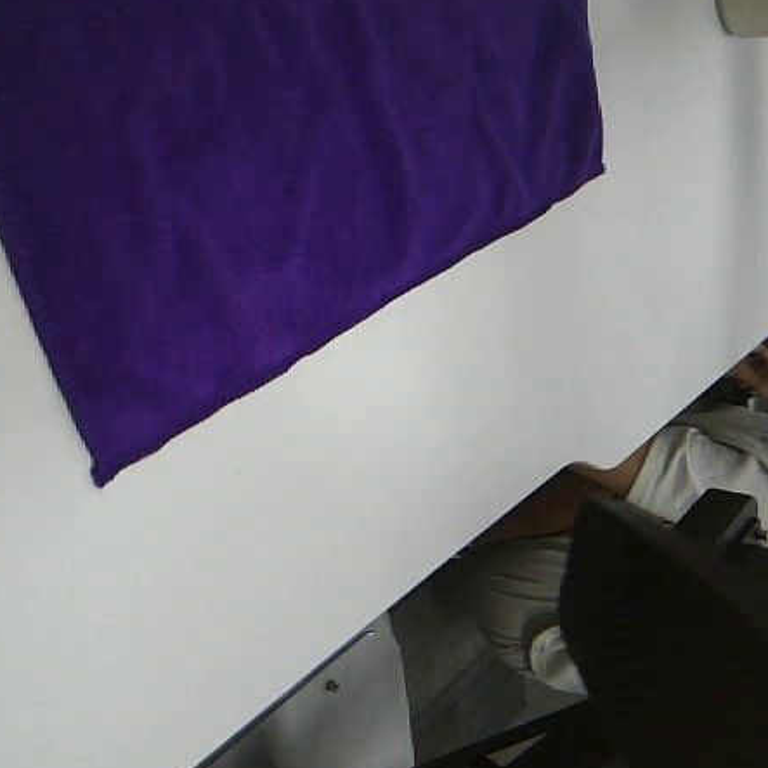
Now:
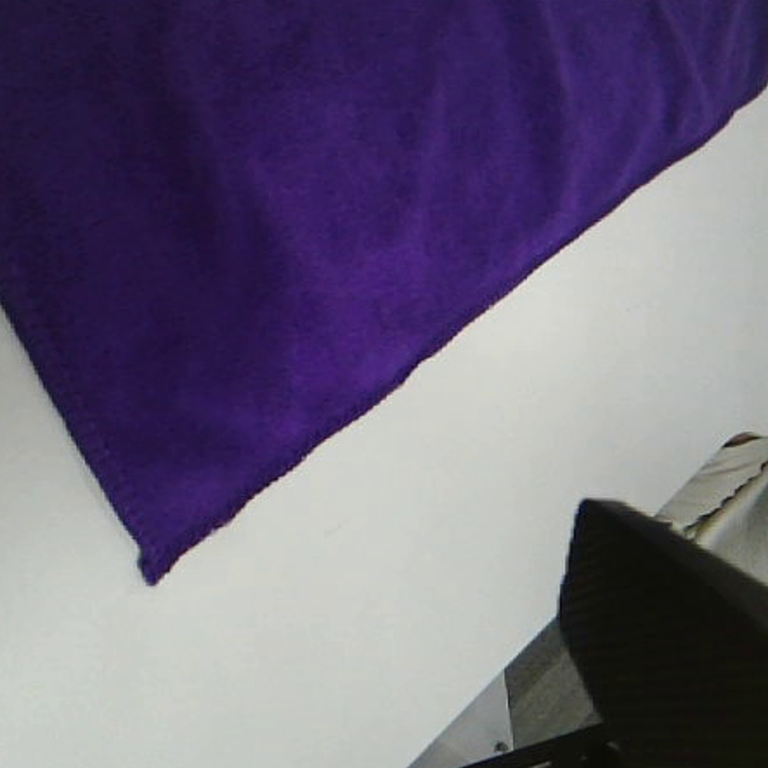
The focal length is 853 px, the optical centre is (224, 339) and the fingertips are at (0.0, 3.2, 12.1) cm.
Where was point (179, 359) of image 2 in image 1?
[126, 327]
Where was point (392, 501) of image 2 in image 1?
[280, 460]
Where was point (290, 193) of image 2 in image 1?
[207, 224]
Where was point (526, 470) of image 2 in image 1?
[388, 460]
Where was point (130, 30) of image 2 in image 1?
[105, 110]
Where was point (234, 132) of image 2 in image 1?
[170, 180]
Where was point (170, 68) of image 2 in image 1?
[130, 135]
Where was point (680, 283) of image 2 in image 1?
[513, 329]
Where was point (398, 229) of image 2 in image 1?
[284, 258]
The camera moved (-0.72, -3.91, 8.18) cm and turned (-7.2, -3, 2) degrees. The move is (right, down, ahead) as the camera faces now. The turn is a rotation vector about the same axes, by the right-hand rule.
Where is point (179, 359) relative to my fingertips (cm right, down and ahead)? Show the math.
Match in image 1: (126, 327)
Lens distortion: small
Without the rotation = (126, 327) rotated by (7.2, 3, -2) degrees = (168, 222)
Shift in y = 222 - 359 = -137 px
Pixels from centre = 222 - 339 = -117 px
Depth = (focal length × move down - pixels from centre × move ahead) / shift = (853 × (-3.91) - (-117) × 8.18) / (-137) = (-3335.23 - (-957.06)) / (-137) = -2378.17 / (-137) = 17.4 cm
Right of the camera = (x - centre x) × depth / focal length = (179 - 224) × 17.4 / 853 = -0.9 cm
Down from the camera = (y - centre y) × depth / focal length = (359 - 339) × 17.4 / 853 = 0.4 cm
Offset = (right, down, depth) - fingertips = (-0.9, 0.4, 17.4) - (0.0, 3.2, 12.1) = (-0.9, -2.8, 5.3) cm
If I closed now, would that point be between the fingertips? no
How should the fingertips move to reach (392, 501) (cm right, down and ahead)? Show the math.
Match in image 1: (280, 460)
Lens distortion: small
Without the rotation = (280, 460) rotated by (7.2, 3, -2) degrees = (327, 350)
Shift in y = 350 - 501 = -151 px
Pixels from centre = 350 - 339 = 11 px
Depth = (focal length × move down - pixels from centre × move ahead) / shift = (853 × (-3.91) - 11 × 8.18) / (-151) = (-3335.23 - 89.98) / (-151) = -3425.21 / (-151) = 22.7 cm
Right of the camera = (x - centre x) × depth / focal length = (392 - 224) × 22.7 / 853 = 4.5 cm
Down from the camera = (y - centre y) × depth / focal length = (501 - 339) × 22.7 / 853 = 4.3 cm
Offset = (right, down, depth) - fingertips = (4.5, 4.3, 22.7) - (0.0, 3.2, 12.1) = (4.5, 1.1, 10.6) cm
If I closed now, would that point be between the fingertips? no
